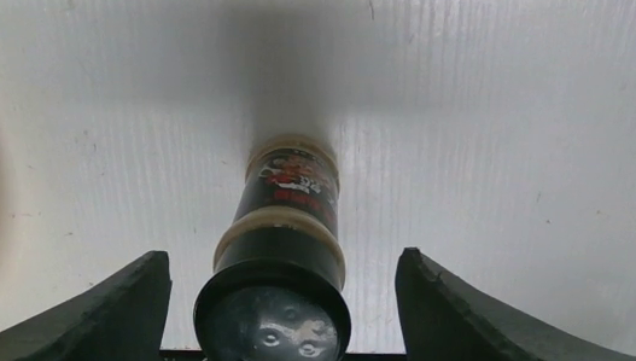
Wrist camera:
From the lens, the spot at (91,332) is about 3.3 in away.
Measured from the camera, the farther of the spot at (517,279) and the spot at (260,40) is the spot at (517,279).
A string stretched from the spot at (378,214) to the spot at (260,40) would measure 3.6 in.
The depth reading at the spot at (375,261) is 9.6 in.
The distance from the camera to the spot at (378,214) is 9.2 in.
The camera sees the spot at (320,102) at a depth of 8.4 in.
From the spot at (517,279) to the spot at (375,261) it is 2.6 in.
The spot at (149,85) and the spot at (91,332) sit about 5.7 in from each other.
